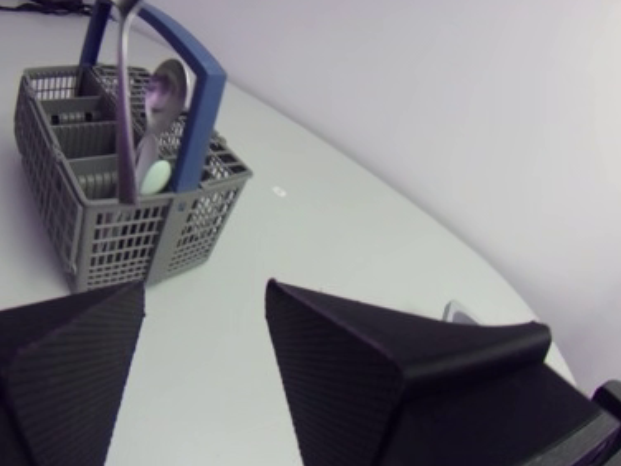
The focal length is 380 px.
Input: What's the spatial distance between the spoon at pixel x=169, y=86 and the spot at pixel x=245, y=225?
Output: approx 22.2 cm
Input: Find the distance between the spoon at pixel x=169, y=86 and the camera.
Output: Roughly 25.5 cm.
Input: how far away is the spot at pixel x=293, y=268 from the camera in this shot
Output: The depth is 43.3 cm.
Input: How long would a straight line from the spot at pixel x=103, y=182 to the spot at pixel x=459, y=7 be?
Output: Somewhere around 66.3 cm.
